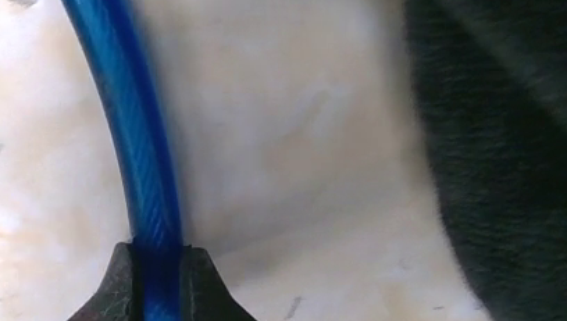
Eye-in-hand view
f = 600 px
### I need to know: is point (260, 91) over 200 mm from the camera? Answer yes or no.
no

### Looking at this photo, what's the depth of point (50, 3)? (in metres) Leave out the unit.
0.123

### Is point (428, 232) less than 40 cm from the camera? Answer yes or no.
yes

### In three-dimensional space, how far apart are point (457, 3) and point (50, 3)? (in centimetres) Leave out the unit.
8.4

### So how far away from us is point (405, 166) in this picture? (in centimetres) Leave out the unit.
16.1

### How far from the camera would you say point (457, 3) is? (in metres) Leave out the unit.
0.080

